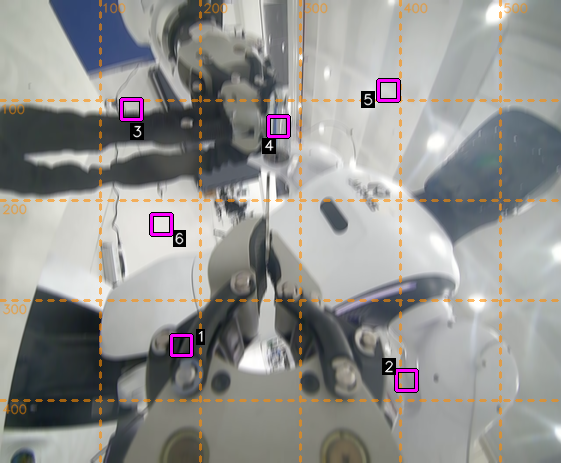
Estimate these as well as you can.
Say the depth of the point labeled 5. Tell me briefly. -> 3953 millimeters.
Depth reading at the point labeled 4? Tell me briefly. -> 127 millimeters, roughly.
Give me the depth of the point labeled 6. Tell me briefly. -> About 2167 millimeters from the camera.
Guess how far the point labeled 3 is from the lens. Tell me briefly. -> Close to 2052 millimeters.
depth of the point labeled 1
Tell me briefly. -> Its depth is about 71 millimeters.
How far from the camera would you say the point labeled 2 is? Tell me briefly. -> Its depth is about 281 millimeters.
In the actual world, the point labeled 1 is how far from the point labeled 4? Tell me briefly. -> Around 124 millimeters.
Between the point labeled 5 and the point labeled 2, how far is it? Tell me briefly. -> Straight line: 5253 millimeters.
